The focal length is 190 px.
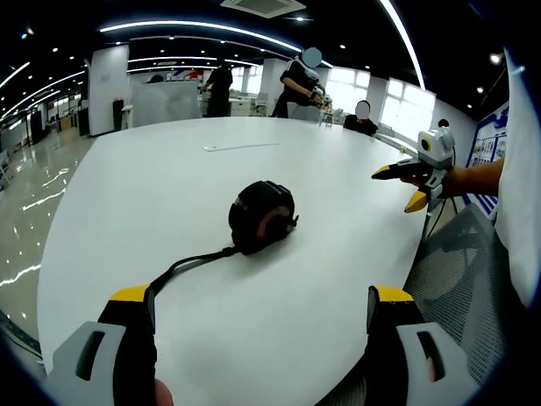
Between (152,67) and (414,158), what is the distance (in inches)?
275.72

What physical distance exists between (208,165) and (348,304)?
42.1 centimetres

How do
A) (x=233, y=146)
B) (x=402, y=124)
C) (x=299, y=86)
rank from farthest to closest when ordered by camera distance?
(x=402, y=124) > (x=299, y=86) > (x=233, y=146)

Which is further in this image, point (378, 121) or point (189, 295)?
point (378, 121)

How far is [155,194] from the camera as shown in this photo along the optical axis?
0.309m

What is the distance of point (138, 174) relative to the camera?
360 mm

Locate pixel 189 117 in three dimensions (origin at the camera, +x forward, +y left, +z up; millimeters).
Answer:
(983, 499, 534)

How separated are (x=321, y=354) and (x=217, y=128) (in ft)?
2.927

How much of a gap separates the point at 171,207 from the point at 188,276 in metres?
0.146

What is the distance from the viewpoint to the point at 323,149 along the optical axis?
0.757m

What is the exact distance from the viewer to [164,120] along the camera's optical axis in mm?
898

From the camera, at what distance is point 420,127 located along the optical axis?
3.462 m

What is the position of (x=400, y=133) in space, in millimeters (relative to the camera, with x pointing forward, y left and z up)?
(3979, -3630, 1935)

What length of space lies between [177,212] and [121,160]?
0.357m

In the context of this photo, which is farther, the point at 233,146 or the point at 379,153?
the point at 379,153

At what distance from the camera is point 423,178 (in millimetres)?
283

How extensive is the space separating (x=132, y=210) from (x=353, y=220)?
41.4 cm

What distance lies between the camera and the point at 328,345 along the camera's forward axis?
143 mm

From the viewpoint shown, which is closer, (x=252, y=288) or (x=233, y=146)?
(x=252, y=288)

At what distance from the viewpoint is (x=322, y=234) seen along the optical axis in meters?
0.291

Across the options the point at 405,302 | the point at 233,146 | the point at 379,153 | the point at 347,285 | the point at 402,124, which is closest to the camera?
the point at 405,302

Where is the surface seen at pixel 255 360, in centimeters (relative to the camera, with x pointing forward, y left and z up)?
(12.4, 1.3, -14.6)

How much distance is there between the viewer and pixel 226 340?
13.7cm
